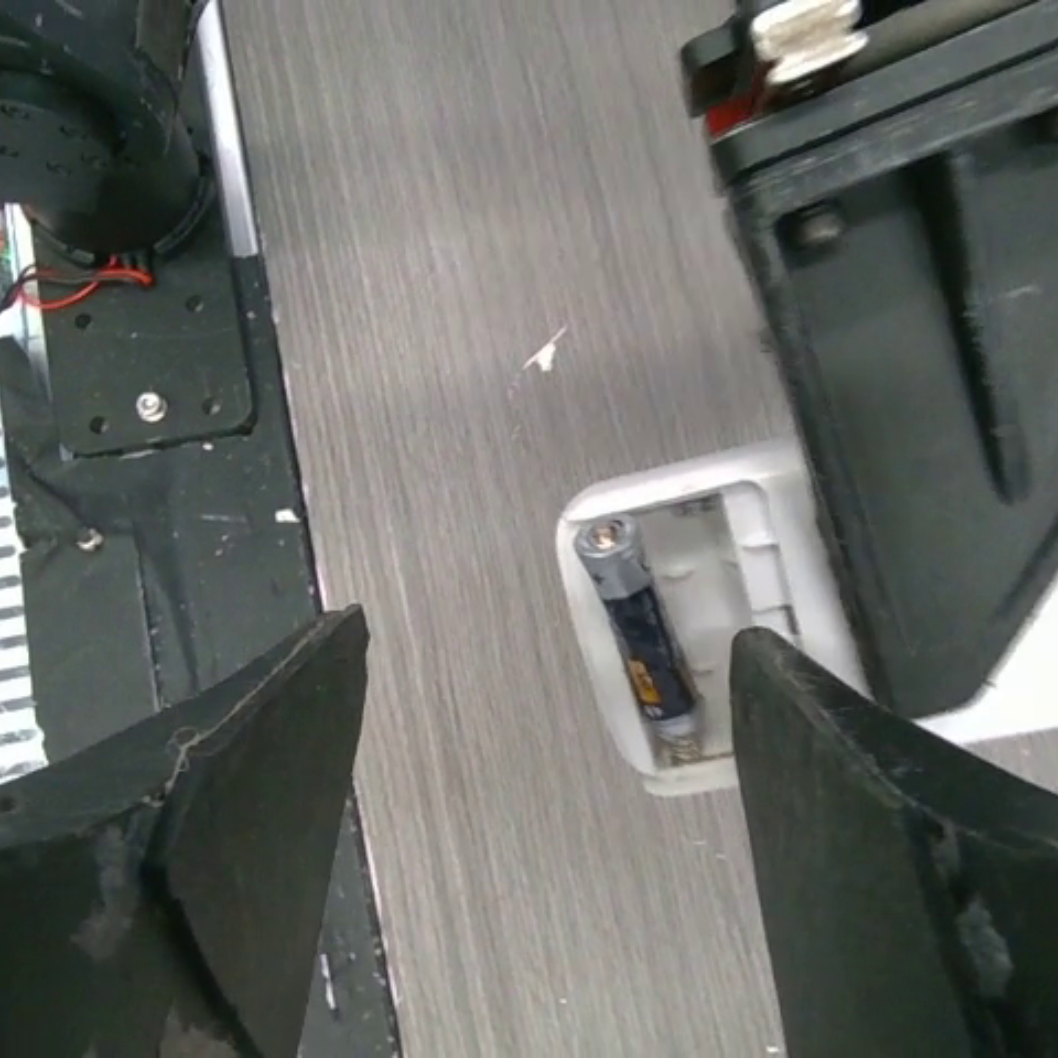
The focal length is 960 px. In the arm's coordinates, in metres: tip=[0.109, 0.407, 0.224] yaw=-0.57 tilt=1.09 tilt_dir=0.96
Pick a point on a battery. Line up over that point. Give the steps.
Battery: pixel (613, 556)
Where the gripper would land: (505, 693)
Gap right in the picture ≈ 0.010 m
Gap up in the picture ≈ 0.011 m
Picture right, in the arm's axes = (cos(yaw), sin(yaw)) = (cos(-0.57), sin(-0.57)) = (0.842, -0.540)
Picture up, in the arm's axes = (-sin(yaw), cos(yaw)) = (0.540, 0.842)
Move = gap right * picture right + gap up * picture up = 0.010 * (0.842, -0.540) + 0.011 * (0.540, 0.842) = (0.014, 0.004) m
New position = tip + move = (0.109, 0.407) + (0.014, 0.004) = (0.123, 0.411) m
Length of the move = sqrt(0.014^2 + 0.004^2) = 0.015 m
Lined up before the move (within 0.02 m)? 0.015 < 0.02, so yes
